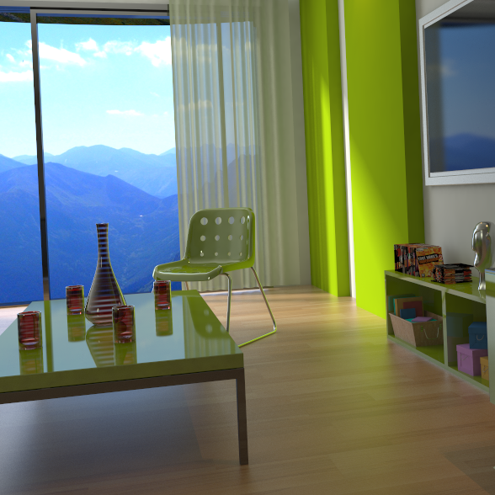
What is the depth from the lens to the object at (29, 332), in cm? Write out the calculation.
Edge pixels: (29, 311), (30, 349)
Physical span across the line of sight ≈ 13.2 cm
Span in pixels = √((30 - 29)² + (349 - 311)²) = 38 px
Focal length ≈ 750 px
Depth = focal length × physical span / span in pixels = 750 × 13.2 / 38 = 260.5 cm
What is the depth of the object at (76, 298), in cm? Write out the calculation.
Edge pixels: (73, 285), (76, 315)
Physical span across the line of sight ≈ 13.1 cm
Span in pixels = √((76 - 73)² + (315 - 285)²) = 30 px
Depth = focal length × physical span / span in pixels = 750 × 13.1 / 30 = 327.5 cm
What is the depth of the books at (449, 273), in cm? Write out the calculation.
Edge pixels: (432, 274), (471, 273)
Physical span across the line of sight ≈ 18.8 cm
Span in pixels = √((471 - 432)² + (274 - 273)²) = 39 px
Depth = focal length × physical span / span in pixels = 750 × 18.8 / 39 = 361.5 cm
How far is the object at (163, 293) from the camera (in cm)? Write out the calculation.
Edge pixels: (161, 280), (163, 309)
Physical span across the line of sight ≈ 13.1 cm
Span in pixels = √((163 - 161)² + (309 - 280)²) = 29 px
Depth = focal length × physical span / span in pixels = 750 × 13.1 / 29 = 338.8 cm
